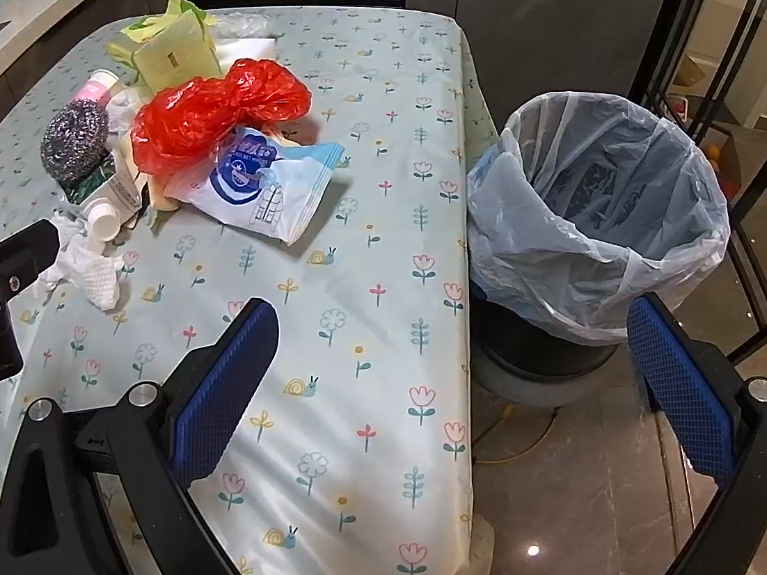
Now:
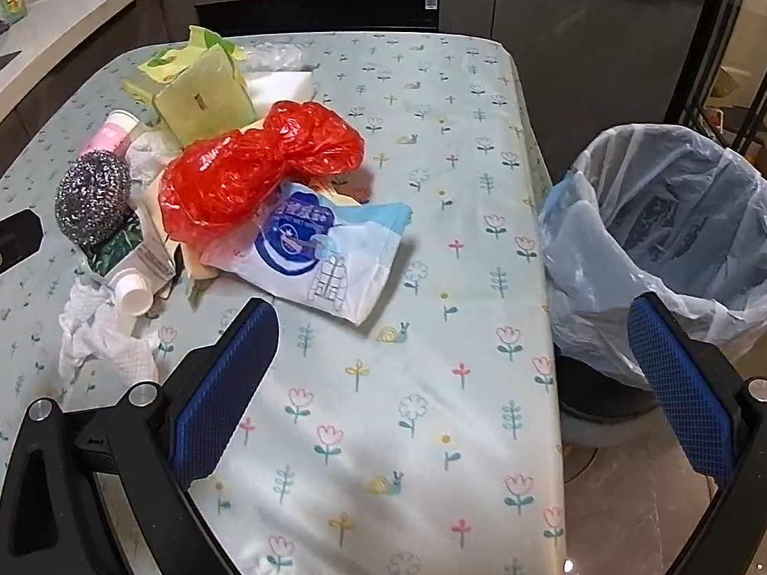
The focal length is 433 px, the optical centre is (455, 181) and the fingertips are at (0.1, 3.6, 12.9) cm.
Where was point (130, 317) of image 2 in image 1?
[100, 241]
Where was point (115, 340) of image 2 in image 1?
[85, 257]
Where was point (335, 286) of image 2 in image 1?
[272, 210]
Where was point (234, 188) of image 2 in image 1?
[194, 125]
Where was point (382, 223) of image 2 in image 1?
[317, 159]
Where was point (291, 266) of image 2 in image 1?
[238, 197]
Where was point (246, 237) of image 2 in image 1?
[203, 172]
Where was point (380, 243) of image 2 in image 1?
[314, 176]
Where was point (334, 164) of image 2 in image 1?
[282, 112]
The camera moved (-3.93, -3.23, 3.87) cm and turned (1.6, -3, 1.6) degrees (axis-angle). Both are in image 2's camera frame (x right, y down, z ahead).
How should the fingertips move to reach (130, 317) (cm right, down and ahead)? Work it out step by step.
Match in image 1: (100, 241)
Lens distortion: too large to triangulate
Depth ≈ 23.4 cm
Right of the camera ≈ -23.4 cm
Down from the camera ≈ 9.7 cm
Offset = (right, down, depth) - fingertips = (-23.4, 9.7, 23.4) - (0.1, 3.6, 12.9) = (-23.5, 6.1, 10.5) cm
Between the fingers? no
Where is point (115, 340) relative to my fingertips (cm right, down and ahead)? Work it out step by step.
Match in image 1: (85, 257)
Lens distortion: too large to triangulate
Depth ≈ 19.7 cm
Right of the camera ≈ -21.6 cm
Down from the camera ≈ 10.1 cm
Offset = (right, down, depth) - fingertips = (-21.6, 10.1, 19.7) - (0.1, 3.6, 12.9) = (-21.7, 6.5, 6.8) cm
Between the fingers? no
